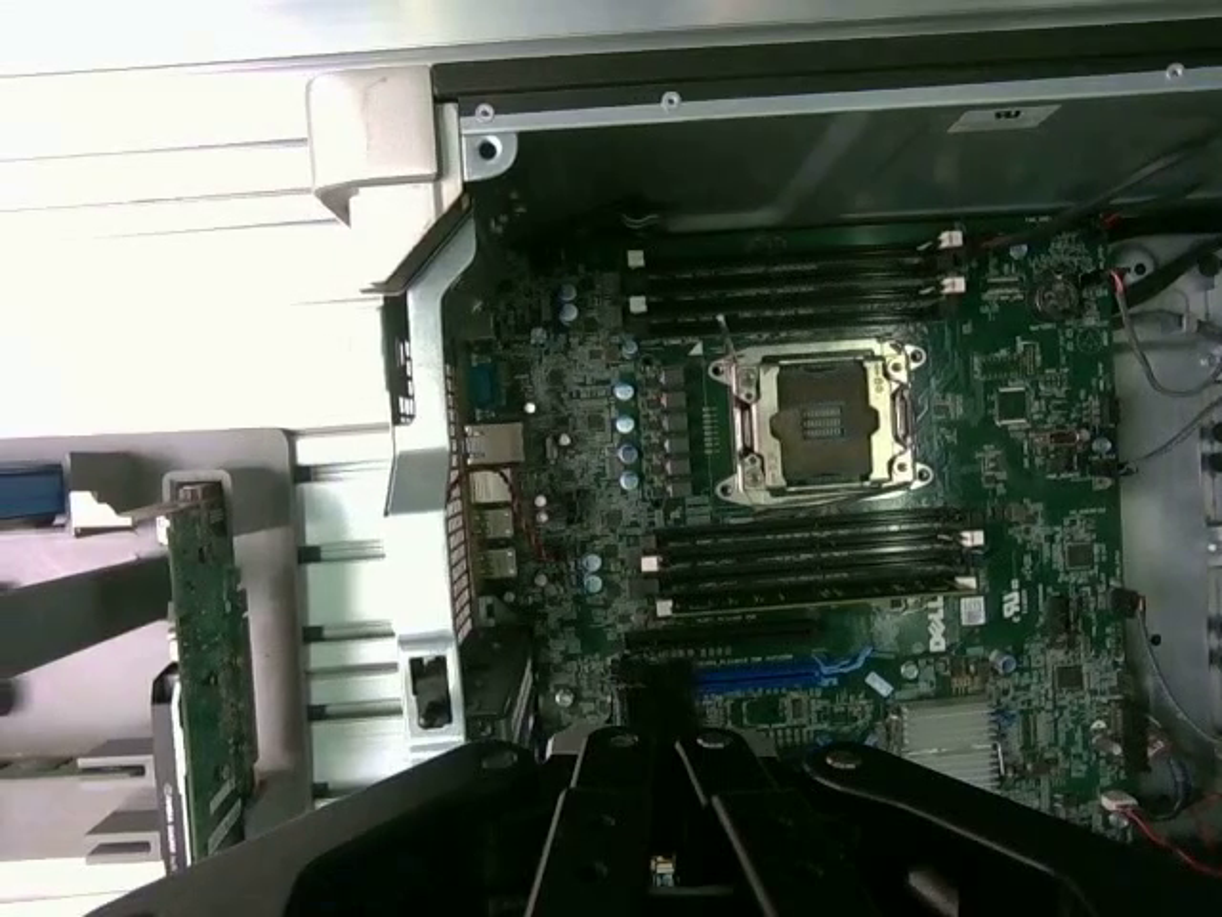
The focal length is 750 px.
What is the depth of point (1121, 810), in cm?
35.8
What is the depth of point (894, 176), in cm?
29.3
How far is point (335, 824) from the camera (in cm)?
8.7
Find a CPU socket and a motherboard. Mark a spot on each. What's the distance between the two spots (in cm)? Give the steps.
CPU socket: at (821, 411), depth ≈ 35.0 cm
Motherboard: at (799, 463), depth ≈ 35.0 cm
Gap in the image plane ≈ 2.6 cm
Depth gap = 35.0 - 35.0 = 0.0 cm
Distance = √(gap in the image plane² + depth gap²) = √(2.6² + 0.0²) = 2.6 cm
